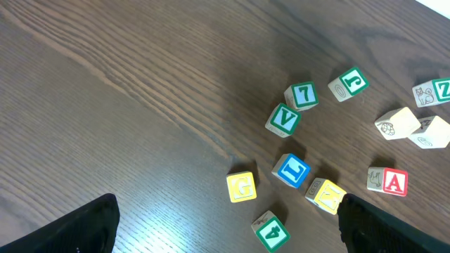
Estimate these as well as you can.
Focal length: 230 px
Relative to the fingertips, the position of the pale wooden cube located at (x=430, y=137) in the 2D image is higher.
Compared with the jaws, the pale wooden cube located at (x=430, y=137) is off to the right.
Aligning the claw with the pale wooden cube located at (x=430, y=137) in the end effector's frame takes 25.3 centimeters to the right and 6.3 centimeters down.
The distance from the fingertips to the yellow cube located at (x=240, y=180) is 17.0 centimeters.
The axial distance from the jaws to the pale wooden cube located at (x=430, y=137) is 17.6 centimeters.
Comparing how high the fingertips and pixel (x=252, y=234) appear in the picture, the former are higher.
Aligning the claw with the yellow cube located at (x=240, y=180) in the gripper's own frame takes 1.6 centimeters to the right and 9.8 centimeters down.
